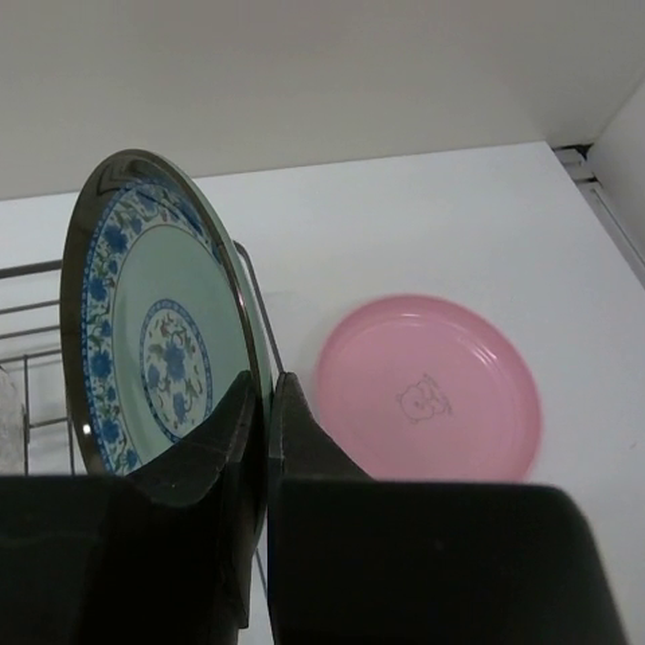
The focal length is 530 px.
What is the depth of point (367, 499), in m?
0.033
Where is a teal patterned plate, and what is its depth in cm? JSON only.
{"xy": [161, 323], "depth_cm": 19.2}
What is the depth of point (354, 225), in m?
0.565
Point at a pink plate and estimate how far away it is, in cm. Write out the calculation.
Position in the image: (427, 395)
Endpoints: (316, 388), (535, 388)
Size in pixels = 535 - 316 = 219 px
Physical size ≈ 19.4 cm
Depth = focal length · physical size / size in pixels = 530 · 19.4 / 219 = 46.9 cm
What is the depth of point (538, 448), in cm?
43.5
